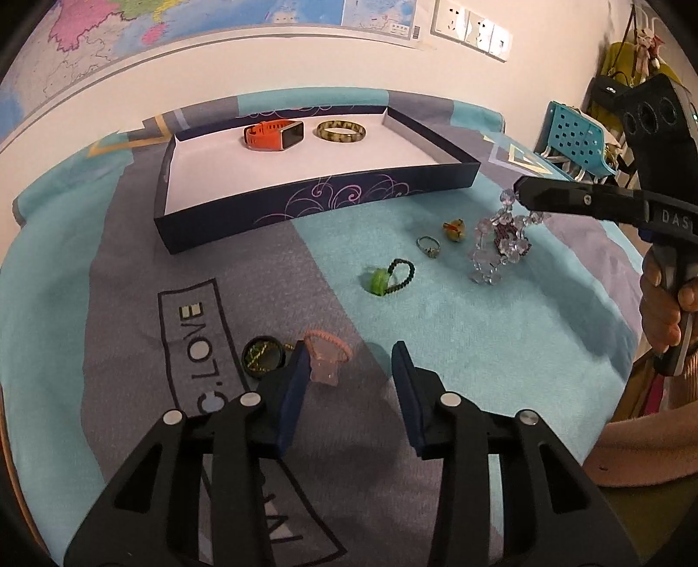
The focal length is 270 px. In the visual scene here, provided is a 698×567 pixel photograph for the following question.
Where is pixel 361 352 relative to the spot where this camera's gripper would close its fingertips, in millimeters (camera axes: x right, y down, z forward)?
(6, 1, 1)

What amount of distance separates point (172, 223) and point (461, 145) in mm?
394

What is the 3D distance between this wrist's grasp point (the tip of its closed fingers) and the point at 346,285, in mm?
42

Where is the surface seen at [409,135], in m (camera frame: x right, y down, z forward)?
(0.079, -0.197, 0.316)

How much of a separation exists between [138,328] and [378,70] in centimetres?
48.4

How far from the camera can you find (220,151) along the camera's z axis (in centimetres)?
24.8

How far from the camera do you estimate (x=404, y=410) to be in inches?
3.48

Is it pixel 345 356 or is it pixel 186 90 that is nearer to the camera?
pixel 345 356

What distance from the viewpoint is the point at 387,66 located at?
0.350m

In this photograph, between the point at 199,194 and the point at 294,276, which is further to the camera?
the point at 199,194

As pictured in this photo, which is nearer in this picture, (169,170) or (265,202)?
(265,202)

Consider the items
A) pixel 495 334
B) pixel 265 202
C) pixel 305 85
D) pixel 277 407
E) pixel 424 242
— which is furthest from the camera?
pixel 305 85

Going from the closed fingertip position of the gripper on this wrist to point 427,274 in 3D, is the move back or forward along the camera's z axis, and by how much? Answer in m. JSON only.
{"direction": "forward", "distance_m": 0.041}

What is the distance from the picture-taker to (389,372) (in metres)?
0.126

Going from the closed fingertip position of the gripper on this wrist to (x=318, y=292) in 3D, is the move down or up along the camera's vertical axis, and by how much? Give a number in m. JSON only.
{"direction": "up", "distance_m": 0.029}

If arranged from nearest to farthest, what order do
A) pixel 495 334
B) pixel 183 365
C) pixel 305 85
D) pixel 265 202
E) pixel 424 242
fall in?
pixel 183 365
pixel 495 334
pixel 265 202
pixel 424 242
pixel 305 85

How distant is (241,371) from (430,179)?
21.4 cm

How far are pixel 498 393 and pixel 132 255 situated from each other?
0.840 feet

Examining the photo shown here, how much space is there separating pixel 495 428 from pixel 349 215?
0.563ft

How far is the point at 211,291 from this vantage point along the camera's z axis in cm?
14.3

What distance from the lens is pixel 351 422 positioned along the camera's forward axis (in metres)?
0.108

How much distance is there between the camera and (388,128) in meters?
0.342

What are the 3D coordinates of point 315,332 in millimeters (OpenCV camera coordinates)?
(-18, 26, 134)

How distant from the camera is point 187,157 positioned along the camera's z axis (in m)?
0.240

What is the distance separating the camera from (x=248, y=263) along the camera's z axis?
159 mm

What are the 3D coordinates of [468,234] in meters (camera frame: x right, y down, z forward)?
(0.098, -0.039, 0.205)

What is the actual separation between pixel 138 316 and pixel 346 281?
5.19 inches
